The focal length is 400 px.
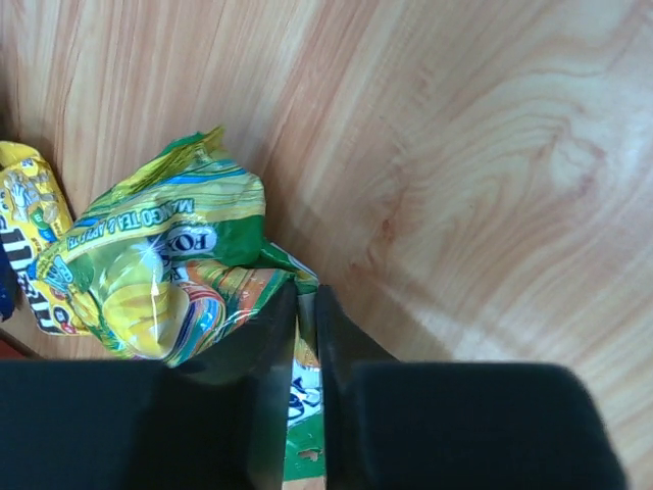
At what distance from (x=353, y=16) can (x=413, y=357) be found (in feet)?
0.424

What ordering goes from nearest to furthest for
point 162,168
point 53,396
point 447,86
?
point 53,396
point 447,86
point 162,168

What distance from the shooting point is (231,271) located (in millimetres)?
146

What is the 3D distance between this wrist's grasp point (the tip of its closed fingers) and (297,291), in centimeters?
1.2

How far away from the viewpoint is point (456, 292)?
14.6 cm

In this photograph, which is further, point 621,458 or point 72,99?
point 72,99

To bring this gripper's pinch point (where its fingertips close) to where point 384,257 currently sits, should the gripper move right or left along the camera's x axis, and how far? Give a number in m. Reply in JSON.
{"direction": "right", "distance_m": 0.030}

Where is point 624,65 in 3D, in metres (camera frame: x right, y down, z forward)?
(0.082, -0.048, 0.106)

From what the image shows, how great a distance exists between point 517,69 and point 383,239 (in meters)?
0.071

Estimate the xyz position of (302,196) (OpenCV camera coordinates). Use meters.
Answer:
(-0.009, -0.019, 0.162)

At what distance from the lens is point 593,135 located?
0.373 feet

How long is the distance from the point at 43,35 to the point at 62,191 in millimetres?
82

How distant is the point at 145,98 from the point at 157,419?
18.5cm

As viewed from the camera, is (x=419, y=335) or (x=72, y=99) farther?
(x=72, y=99)

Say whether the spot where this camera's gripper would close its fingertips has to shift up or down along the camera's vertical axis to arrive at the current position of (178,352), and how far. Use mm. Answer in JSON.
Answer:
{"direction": "down", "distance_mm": 20}

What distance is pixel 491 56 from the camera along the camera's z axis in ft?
0.390

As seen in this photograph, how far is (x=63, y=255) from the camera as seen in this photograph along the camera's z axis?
15.1 centimetres

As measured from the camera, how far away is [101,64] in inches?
7.41

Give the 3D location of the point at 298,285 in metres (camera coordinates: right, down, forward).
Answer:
(-0.009, 0.016, 0.144)

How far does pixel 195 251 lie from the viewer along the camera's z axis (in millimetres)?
142

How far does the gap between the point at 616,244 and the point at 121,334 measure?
16.7 cm

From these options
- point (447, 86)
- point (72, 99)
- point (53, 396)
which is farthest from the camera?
point (72, 99)

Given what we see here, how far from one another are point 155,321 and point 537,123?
140 millimetres

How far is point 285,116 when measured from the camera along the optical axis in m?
0.155

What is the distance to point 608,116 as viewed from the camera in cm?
11.1

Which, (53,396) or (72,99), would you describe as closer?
(53,396)

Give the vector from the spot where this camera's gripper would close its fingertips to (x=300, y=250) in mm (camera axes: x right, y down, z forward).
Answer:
(-3, -16, 21)
